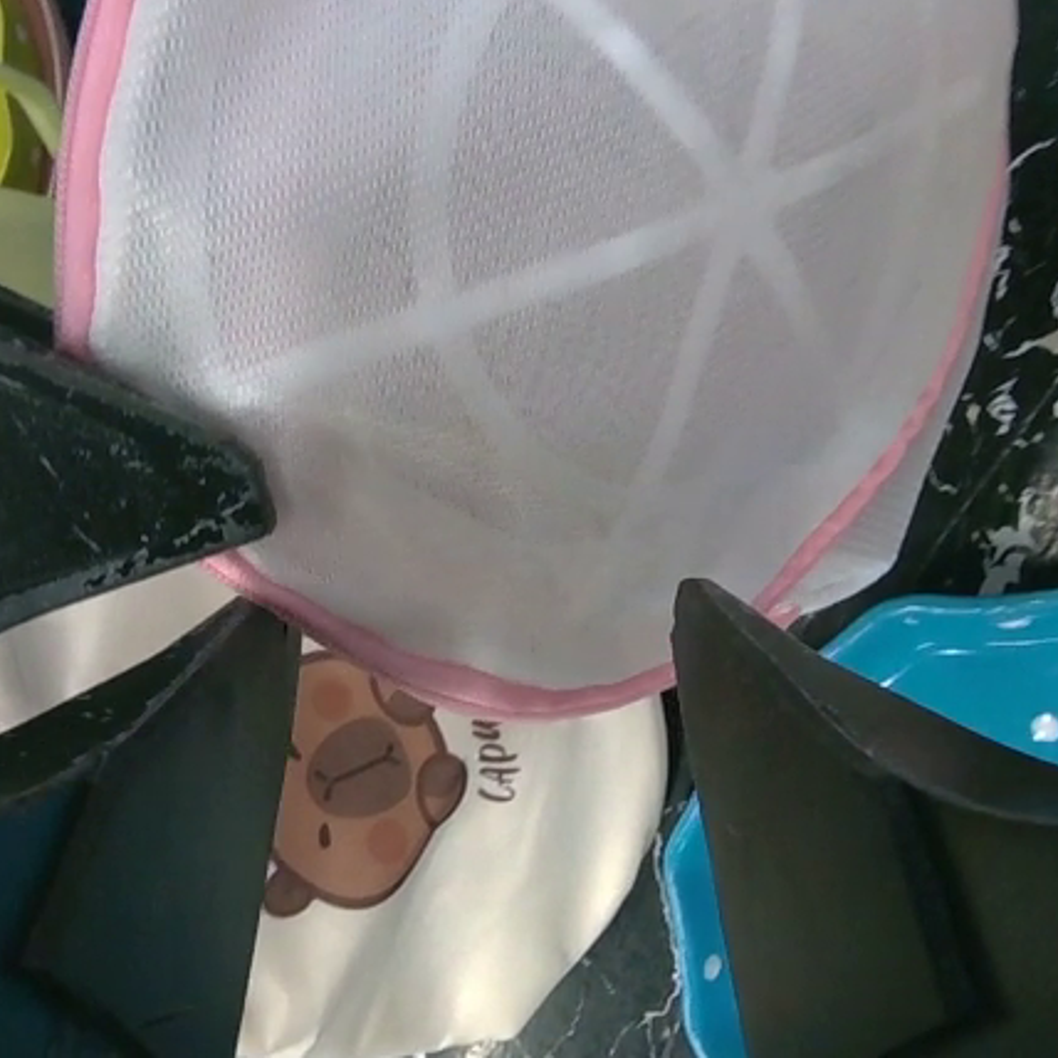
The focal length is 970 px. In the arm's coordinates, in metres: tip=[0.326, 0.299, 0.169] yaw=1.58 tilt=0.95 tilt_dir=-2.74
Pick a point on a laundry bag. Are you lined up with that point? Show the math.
Laundry bag: pixel (557, 243)
Spot straight below the gripper: (480, 601)
Offset right in the picture ≈ 0.019 m
Offset up in the picture ≈ 0.050 m
Picture right, in the arm's axes = (cos(yaw), sin(yaw)) = (cos(1.58), sin(1.58)) = (-0.009, 1.000)
Picture up, in the arm's axes = (-sin(yaw), cos(yaw)) = (-1.000, -0.009)
Move = offset right × picture right + offset up × picture up = 0.019 × (-0.009, 1.000) + 0.050 × (-1.000, -0.009) = (-0.050, 0.019) m
Target = tip + move = (0.326, 0.299) + (-0.050, 0.019) = (0.276, 0.318) m
Length of the move = √((-0.050)² + 0.019²) = 0.053 m
Lined up (within 0.02 m)? 0.053 ≥ 0.02, so no
